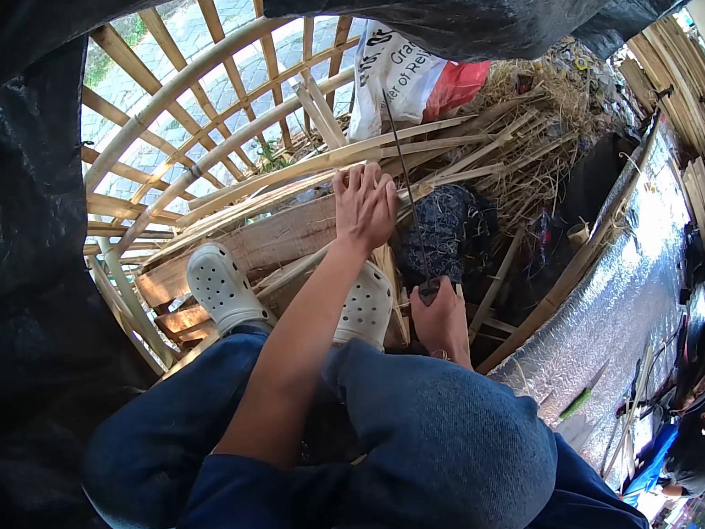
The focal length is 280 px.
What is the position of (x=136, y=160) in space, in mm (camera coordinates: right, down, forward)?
(-1654, -764, 1557)

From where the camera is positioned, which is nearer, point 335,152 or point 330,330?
point 330,330

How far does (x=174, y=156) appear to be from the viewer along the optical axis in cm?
54.5

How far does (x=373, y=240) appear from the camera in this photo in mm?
402

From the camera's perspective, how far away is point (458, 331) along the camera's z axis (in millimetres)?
373

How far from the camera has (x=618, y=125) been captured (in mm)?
974

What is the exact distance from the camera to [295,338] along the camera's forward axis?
273 mm

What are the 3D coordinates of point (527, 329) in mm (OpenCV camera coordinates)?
(334, 128, 459)

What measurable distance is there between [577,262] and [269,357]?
59.9 cm

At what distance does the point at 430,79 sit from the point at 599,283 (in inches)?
23.38

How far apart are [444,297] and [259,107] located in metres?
1.797

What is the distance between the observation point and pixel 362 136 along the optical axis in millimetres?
669

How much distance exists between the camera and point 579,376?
426 mm

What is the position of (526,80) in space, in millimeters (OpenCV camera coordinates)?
(689, -754, 801)

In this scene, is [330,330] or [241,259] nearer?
[330,330]

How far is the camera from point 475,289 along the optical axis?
28.27 inches

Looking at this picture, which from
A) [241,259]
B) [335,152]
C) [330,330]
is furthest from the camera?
[335,152]

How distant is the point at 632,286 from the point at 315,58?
98.1cm

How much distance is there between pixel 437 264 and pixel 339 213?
0.294 meters

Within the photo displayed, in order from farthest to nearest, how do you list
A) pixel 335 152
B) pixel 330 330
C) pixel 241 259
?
1. pixel 335 152
2. pixel 241 259
3. pixel 330 330

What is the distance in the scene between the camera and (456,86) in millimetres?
635

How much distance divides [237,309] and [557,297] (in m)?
0.604
